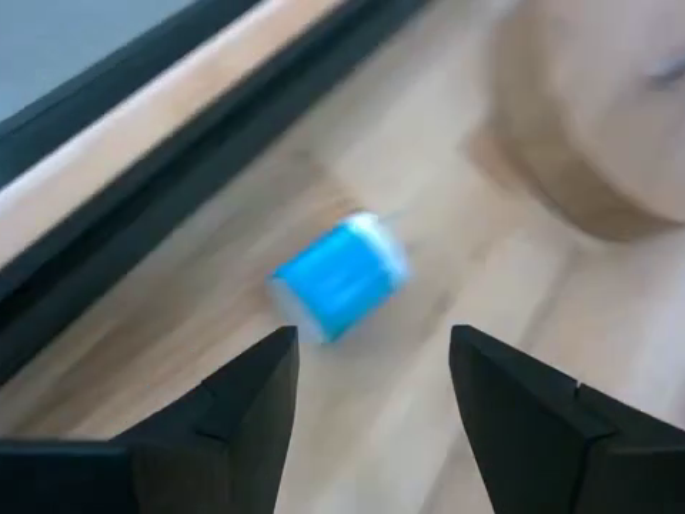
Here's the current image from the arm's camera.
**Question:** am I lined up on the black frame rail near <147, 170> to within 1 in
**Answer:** no

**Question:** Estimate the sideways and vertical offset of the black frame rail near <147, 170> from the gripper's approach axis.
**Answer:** left by 2.5 in, up by 1.4 in

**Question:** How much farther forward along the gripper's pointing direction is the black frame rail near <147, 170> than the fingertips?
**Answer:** 1.4 in

